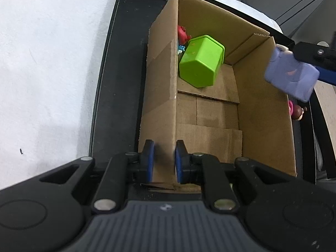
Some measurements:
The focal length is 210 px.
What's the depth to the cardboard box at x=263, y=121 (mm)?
Somewhere near 248 mm.
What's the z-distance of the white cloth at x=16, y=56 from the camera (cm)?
Estimated at 20.5 cm.
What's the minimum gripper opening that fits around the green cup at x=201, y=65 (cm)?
I'd put it at 5.1 cm.
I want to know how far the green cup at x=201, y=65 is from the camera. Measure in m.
Estimated at 0.244 m.
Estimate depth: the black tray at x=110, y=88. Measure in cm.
Around 24.1 cm.
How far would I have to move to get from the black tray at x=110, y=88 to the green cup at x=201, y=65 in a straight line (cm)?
Approximately 11.4 cm.
